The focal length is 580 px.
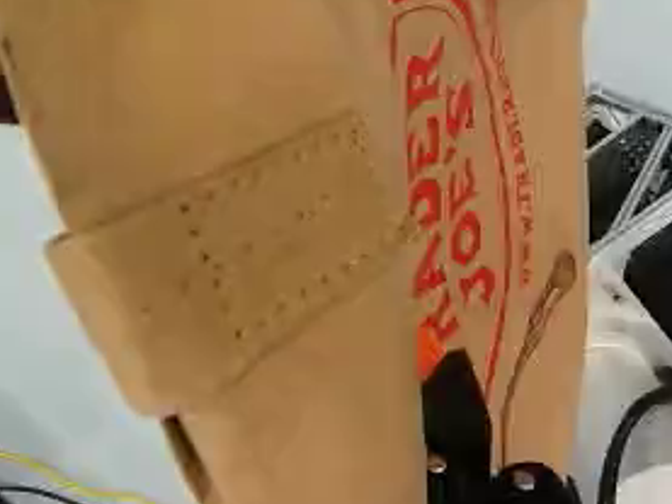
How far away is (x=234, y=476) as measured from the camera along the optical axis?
0.283ft

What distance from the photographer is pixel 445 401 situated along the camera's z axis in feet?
0.469

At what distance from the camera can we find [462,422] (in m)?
0.143

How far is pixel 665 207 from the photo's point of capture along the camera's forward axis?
0.548 m

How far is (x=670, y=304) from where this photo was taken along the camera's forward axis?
1.962 feet

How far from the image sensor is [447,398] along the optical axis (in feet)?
0.472

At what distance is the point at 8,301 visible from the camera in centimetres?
132.3

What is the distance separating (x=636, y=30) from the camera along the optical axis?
972 mm

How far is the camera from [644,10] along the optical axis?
3.145ft
